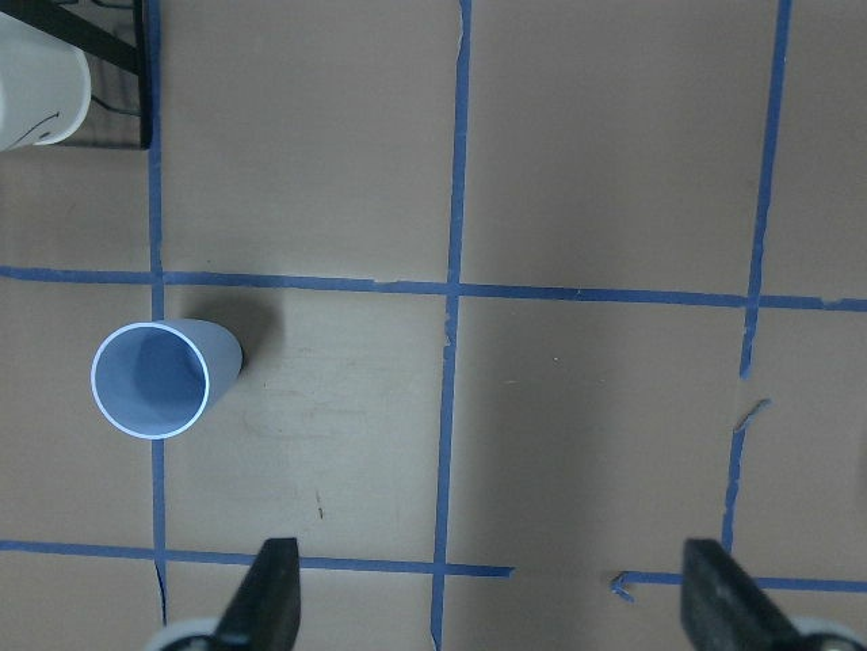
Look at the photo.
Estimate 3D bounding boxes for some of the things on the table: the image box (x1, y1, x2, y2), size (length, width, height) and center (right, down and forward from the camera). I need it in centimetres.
light blue plastic cup: [91, 319, 242, 439], [8.0, 7.8, 10.0], [-18.8, 3.0, 46.6] cm

